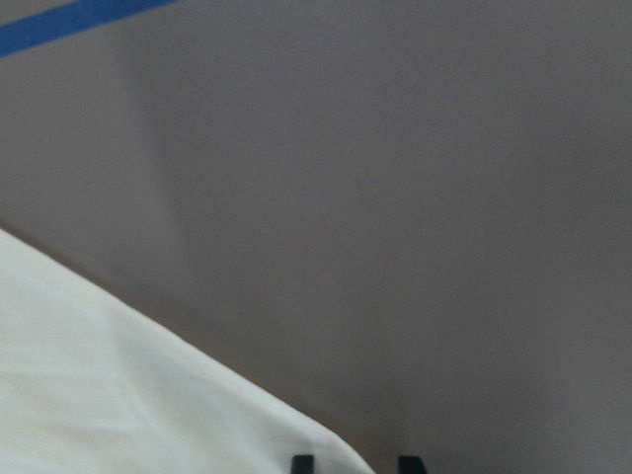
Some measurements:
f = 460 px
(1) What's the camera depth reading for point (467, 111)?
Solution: 146 mm
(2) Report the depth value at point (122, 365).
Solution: 161 mm
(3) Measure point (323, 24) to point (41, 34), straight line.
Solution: 96 mm
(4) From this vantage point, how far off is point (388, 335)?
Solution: 154 mm
